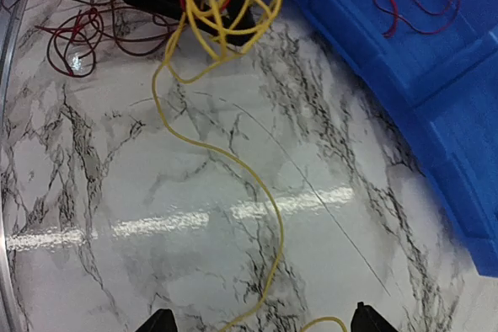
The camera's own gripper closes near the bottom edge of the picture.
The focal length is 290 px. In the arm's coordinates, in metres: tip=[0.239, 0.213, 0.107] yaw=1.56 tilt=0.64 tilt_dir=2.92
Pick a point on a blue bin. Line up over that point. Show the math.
Blue bin: at (457, 88)
Going straight down, the gripper lands at: (242, 280)
Offset right in the image: about 0.120 m
Offset up in the image: about 0.111 m
Image right, in the arm's axes = (cos(yaw), sin(yaw)) = (cos(1.56), sin(1.56)) = (0.011, 1.000)
Image up, in the arm's axes = (-sin(yaw), cos(yaw)) = (-1.000, 0.011)
Move = offset right * image right + offset up * image up = 0.120 * (0.011, 1.000) + 0.111 * (-1.000, 0.011) = (-0.110, 0.121) m
Target = tip + move = (0.239, 0.213) + (-0.110, 0.121) = (0.129, 0.334) m
Length of the move = sqrt((-0.110)^2 + 0.121^2) = 0.164 m
Lined up before the move (within 0.02 m)? 0.164 >= 0.02, so no
